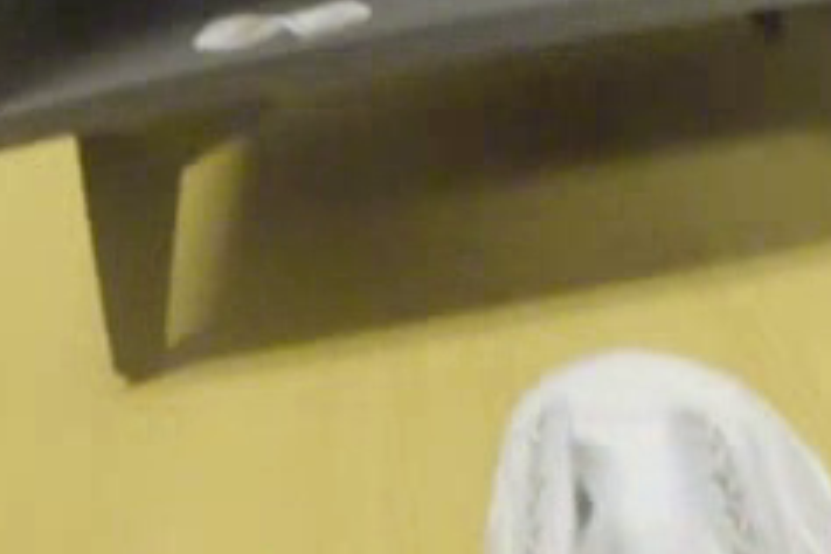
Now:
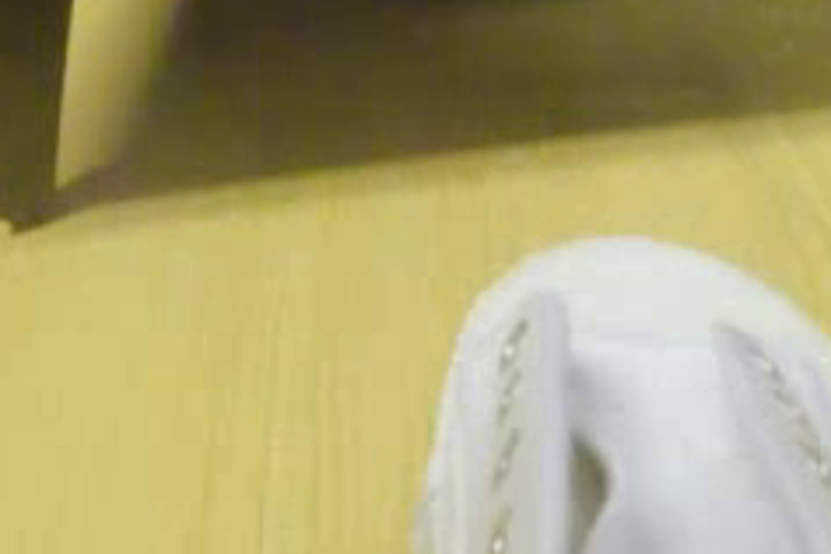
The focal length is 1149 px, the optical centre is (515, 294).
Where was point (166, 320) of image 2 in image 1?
[276, 442]
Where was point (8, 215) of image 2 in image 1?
[126, 371]
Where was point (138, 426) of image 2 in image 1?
[267, 518]
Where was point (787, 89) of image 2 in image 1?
[745, 236]
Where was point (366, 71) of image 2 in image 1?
[407, 241]
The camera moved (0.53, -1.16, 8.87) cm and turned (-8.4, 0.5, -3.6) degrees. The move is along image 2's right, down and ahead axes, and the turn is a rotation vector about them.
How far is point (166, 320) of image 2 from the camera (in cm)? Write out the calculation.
Match in image 1: (276, 442)
Lens distortion: too large to triangulate
Depth by eye: about 27.6 cm
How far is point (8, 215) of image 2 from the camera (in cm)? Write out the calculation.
Match in image 1: (126, 371)
Lens distortion: too large to triangulate
Depth by eye: about 31.5 cm
